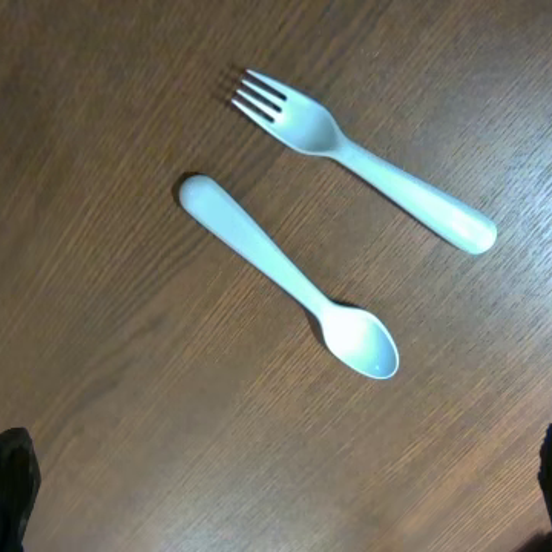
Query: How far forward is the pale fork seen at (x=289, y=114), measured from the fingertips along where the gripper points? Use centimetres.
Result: 18.9cm.
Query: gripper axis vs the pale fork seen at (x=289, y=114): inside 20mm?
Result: no
